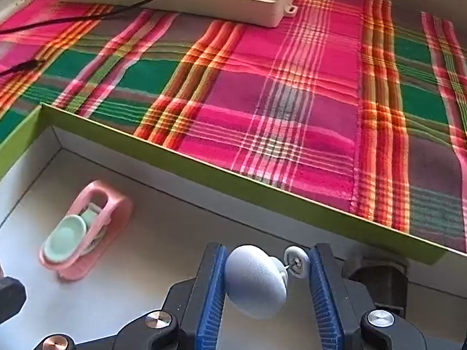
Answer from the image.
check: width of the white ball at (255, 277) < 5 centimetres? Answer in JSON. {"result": true}
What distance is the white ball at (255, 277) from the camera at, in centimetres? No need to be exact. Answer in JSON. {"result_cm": 10}
